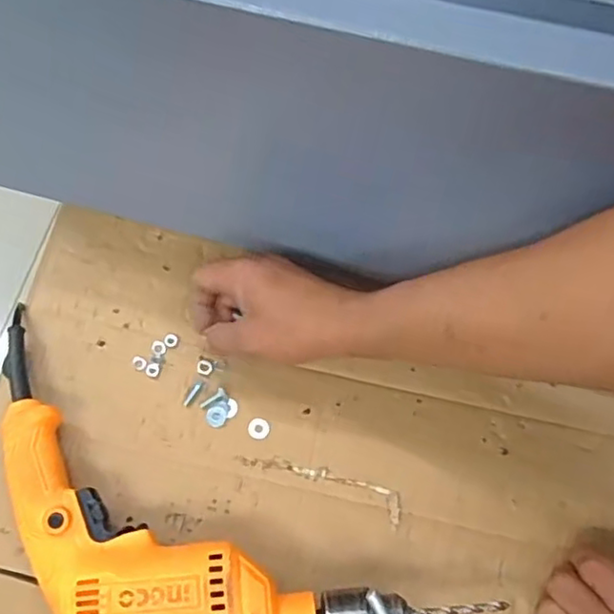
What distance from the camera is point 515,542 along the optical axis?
0.458 metres

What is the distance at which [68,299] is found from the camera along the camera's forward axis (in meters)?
0.523

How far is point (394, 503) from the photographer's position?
46.6cm

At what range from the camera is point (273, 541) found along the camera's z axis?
44.8 cm

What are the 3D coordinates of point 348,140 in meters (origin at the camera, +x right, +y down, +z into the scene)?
(0.024, -0.102, 0.442)

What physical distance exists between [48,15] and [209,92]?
0.331ft

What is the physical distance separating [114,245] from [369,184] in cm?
21.8

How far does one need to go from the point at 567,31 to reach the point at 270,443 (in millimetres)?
308

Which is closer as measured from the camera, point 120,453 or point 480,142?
point 480,142

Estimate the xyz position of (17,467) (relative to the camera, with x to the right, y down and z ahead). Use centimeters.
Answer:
(-20.5, 11.4, 42.4)

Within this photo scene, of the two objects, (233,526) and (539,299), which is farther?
(233,526)

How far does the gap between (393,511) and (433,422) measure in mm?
76

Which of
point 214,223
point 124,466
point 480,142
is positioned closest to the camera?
point 480,142

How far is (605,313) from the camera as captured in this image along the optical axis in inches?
13.42

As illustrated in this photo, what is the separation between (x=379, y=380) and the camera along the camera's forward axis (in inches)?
19.97

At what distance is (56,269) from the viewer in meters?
0.536

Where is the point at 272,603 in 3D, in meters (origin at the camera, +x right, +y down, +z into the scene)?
(-0.023, 0.190, 0.381)

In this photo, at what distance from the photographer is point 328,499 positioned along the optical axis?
46.5 centimetres

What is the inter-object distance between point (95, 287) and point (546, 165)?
0.341 metres

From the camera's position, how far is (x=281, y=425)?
485 mm

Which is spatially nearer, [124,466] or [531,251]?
[531,251]

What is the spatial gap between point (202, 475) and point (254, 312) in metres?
0.134

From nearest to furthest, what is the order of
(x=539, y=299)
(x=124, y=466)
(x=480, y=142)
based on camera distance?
1. (x=539, y=299)
2. (x=480, y=142)
3. (x=124, y=466)
